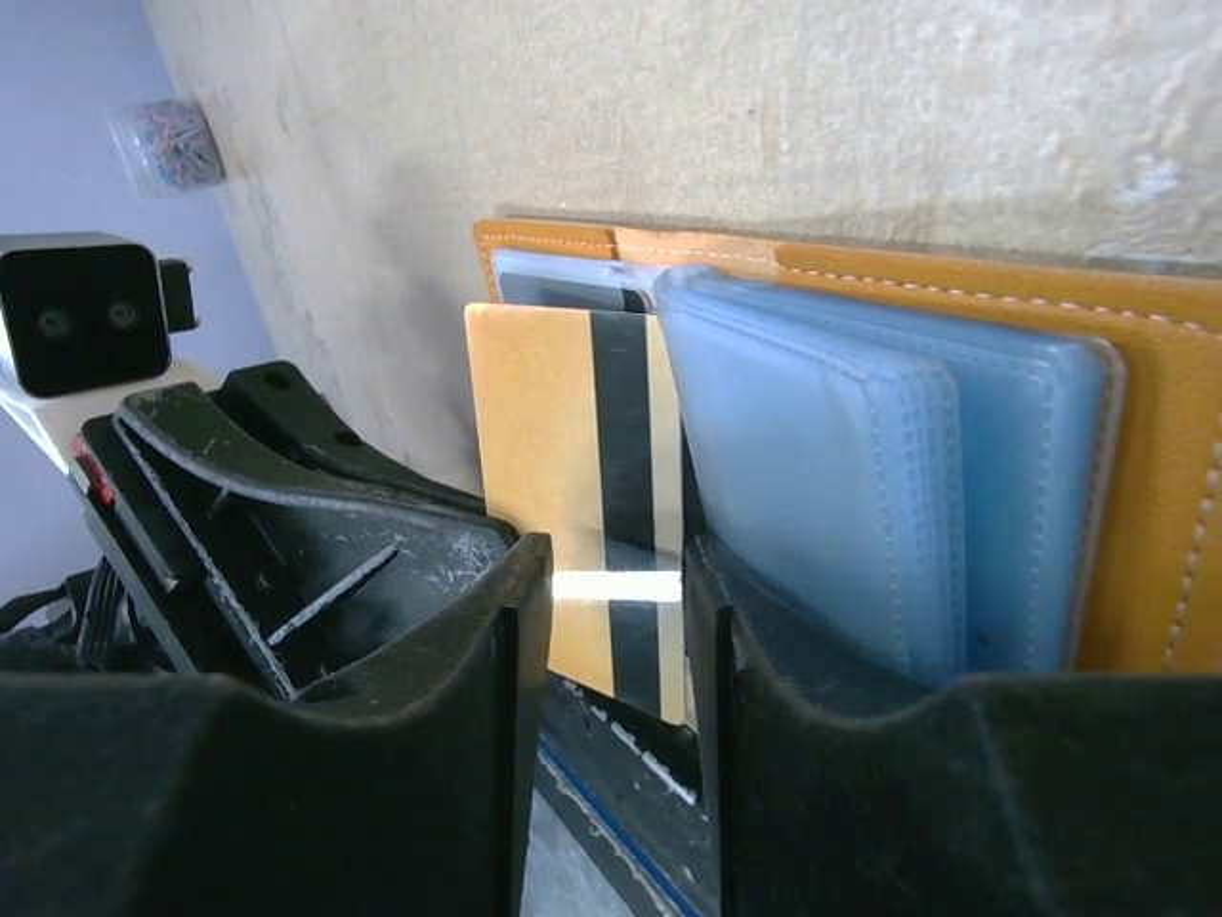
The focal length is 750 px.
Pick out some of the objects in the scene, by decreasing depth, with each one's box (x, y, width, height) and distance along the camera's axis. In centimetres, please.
clear plastic container: [109, 99, 116, 98]; 48.8 cm
brown leather wallet: [475, 220, 747, 452]; 7.8 cm

